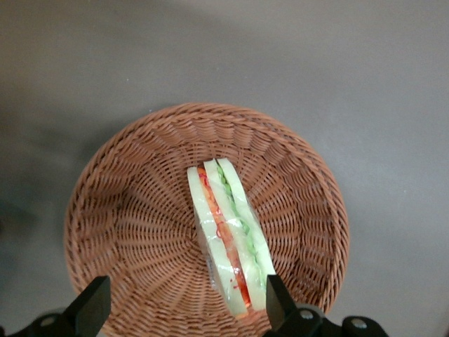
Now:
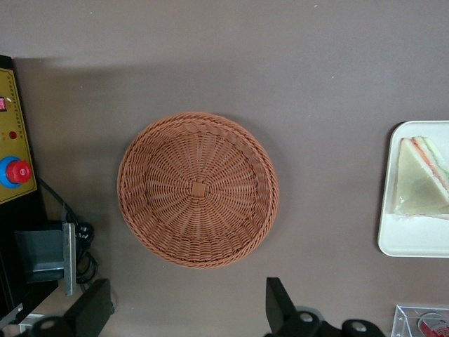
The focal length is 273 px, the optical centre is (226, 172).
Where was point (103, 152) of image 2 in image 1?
[77, 116]
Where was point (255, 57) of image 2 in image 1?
[371, 80]
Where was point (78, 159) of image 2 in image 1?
[29, 109]
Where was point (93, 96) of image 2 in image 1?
[103, 23]
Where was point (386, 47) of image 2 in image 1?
out of view
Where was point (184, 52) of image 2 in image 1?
[275, 25]
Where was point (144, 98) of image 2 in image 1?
[184, 63]
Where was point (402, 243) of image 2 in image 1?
out of view
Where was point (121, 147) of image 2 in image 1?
[112, 120]
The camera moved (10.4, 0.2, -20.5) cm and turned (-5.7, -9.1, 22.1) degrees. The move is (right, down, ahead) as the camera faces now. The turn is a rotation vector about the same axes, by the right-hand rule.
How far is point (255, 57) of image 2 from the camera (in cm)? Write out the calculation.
In image 1: (371, 80)
Lens distortion: small
Without the rotation = (371, 80) rotated by (5.7, 9.1, -22.1) degrees = (381, -27)
Disparity in x = 381 - 255 = 126 px
Pixels from centre = 381 - 226 = 155 px
Depth = (focal length * move right - pixels from centre * move ahead) / disparity = (273 * 10.4 - 155 * (-20.5)) / 126 = (2839.2 - (-3177.5)) / 126 = 6016.7 / 126 = 47.8 cm
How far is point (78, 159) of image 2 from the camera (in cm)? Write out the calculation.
In image 1: (29, 109)
Lens distortion: small
Without the rotation = (29, 109) rotated by (5.7, 9.1, -22.1) degrees = (73, 153)
Disparity in y = 153 - 159 = -6 px, too small to triangulate
Depth by eye ~ 54.4 cm
